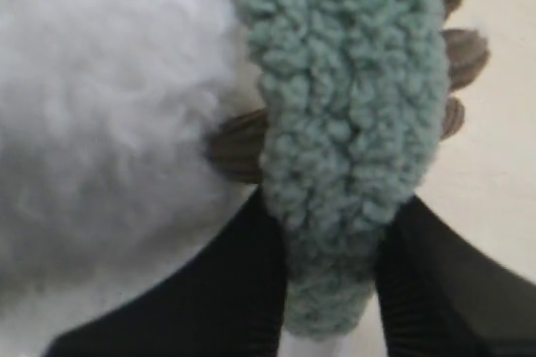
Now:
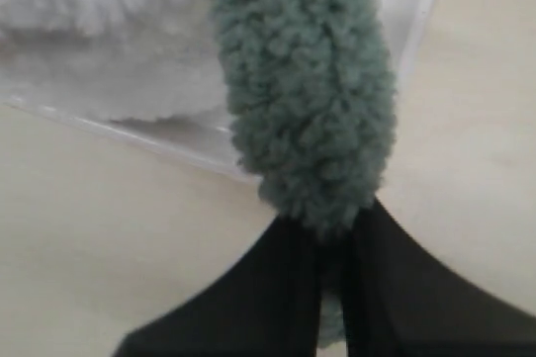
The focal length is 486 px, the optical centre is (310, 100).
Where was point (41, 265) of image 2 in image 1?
out of view
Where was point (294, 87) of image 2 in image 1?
moved
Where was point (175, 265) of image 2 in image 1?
out of view
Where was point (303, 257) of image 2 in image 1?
on the gripper
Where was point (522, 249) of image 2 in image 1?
out of view
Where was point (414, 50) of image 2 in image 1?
hidden
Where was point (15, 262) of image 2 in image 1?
out of view
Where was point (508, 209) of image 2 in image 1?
out of view
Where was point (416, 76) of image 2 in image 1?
hidden
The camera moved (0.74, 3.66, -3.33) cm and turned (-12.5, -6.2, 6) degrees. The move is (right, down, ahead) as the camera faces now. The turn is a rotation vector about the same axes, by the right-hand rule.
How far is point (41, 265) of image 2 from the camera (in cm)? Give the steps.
In image 1: out of view, so can't triangulate
Depth by eye: about 24.0 cm
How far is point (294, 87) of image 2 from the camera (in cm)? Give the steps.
In image 1: it moved, so can't triangulate
Depth by eye: about 9.4 cm
